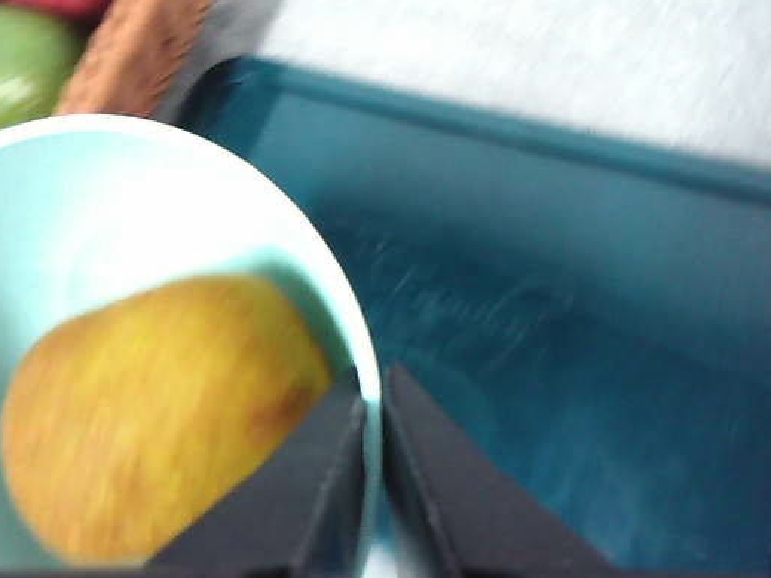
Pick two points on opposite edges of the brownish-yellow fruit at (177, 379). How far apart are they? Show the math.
True size ≈ 6.8 cm
Edge pixels: (18, 510), (281, 294)
Apparent size = √((281 - 18)² + (510 - 294)²) = 340 px
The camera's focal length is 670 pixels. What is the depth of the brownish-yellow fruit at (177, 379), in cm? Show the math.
Depth = focal length × true size / apparent size = 670 × 6.8 / 340 = 13.4 cm
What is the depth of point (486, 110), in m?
0.264
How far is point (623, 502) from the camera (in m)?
0.209
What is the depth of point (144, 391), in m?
0.126
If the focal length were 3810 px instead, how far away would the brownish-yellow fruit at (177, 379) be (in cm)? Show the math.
Depth = focal length × true size / apparent size = 3810 × 6.8 / 340 = 76.2 cm
